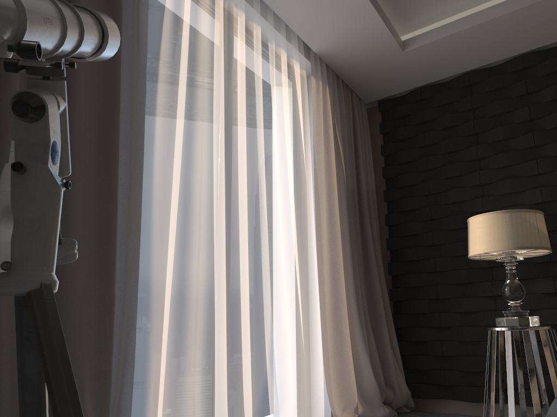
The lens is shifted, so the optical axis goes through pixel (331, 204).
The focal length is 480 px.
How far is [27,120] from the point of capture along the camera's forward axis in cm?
75

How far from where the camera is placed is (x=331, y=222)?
320 cm

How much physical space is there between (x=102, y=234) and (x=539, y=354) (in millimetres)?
2736

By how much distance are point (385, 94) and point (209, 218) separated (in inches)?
91.9

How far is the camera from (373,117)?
13.9ft

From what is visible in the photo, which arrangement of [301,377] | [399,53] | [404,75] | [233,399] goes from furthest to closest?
[404,75] > [399,53] > [301,377] > [233,399]

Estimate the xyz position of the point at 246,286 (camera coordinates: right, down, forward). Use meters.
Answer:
(-0.40, 0.39, 2.25)

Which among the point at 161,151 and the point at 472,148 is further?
the point at 472,148

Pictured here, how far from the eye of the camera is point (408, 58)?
3466 millimetres

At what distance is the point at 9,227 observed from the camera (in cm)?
73

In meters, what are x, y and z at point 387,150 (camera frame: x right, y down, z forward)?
(0.47, -0.45, 3.98)

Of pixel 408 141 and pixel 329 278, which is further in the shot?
pixel 408 141

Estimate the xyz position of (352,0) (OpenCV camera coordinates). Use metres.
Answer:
(0.13, -1.20, 2.82)

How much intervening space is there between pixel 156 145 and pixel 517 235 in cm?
189

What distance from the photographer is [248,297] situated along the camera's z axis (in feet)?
7.41

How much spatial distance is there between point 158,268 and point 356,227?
76.1 inches

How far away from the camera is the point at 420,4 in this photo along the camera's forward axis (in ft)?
10.3

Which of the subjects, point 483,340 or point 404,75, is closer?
point 483,340

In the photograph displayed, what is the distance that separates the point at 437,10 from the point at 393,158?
1.20 meters

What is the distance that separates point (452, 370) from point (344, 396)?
88cm

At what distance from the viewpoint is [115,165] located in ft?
5.10

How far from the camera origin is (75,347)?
1288 mm

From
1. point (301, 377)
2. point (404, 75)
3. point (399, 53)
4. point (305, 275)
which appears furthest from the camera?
point (404, 75)
